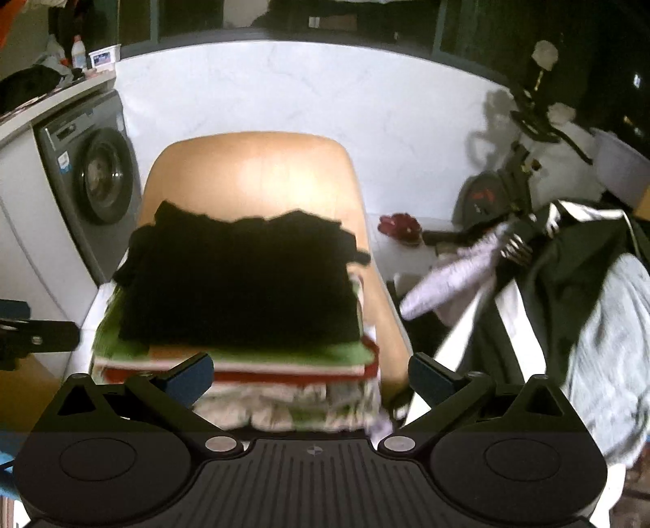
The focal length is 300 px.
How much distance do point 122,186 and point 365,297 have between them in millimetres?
1352

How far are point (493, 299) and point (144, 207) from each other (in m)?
0.594

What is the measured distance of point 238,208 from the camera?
49.4cm

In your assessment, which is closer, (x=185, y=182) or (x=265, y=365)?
(x=265, y=365)

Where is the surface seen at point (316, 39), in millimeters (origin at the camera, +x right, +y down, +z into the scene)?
(28, -1122, 1071)

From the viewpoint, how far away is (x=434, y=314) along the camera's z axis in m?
0.509

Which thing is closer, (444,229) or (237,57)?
(237,57)

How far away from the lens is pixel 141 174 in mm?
1443

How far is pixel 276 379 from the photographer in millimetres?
354

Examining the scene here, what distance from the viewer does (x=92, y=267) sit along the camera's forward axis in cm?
110.9

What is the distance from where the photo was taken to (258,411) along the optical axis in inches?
13.47

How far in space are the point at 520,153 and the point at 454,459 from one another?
1424 mm

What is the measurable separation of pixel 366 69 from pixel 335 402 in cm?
136.1

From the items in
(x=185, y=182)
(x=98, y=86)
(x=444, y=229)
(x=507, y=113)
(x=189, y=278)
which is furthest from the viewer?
(x=444, y=229)

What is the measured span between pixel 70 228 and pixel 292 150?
1069 mm

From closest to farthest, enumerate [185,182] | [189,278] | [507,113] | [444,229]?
1. [189,278]
2. [185,182]
3. [507,113]
4. [444,229]

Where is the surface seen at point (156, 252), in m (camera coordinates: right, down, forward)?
(-0.177, -0.036, 0.318)

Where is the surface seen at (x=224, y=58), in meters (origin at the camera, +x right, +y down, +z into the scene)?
(-0.392, -1.031, 1.075)

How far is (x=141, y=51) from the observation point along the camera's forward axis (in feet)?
3.402

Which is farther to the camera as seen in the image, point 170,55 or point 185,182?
point 170,55

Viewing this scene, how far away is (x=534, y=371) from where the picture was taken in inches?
11.47

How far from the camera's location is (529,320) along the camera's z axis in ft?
1.019

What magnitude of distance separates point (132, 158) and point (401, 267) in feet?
5.223
